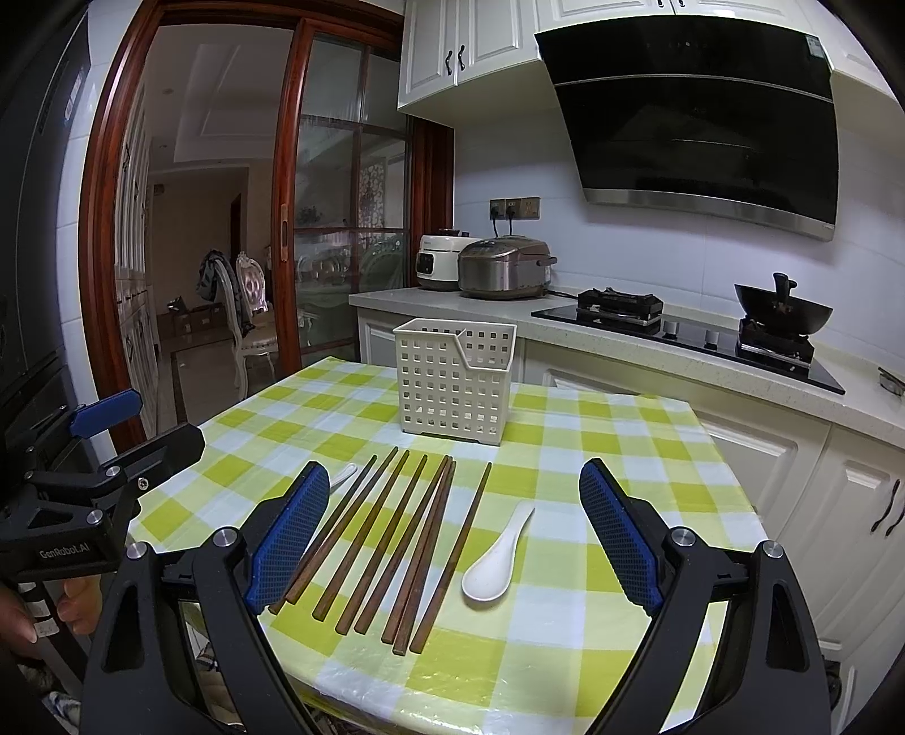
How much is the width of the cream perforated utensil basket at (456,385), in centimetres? 14.8cm
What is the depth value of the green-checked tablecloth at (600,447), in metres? 0.447m
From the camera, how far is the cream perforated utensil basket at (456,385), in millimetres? 442mm
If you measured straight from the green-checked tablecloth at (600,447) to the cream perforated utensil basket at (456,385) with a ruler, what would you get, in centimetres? 21.8cm
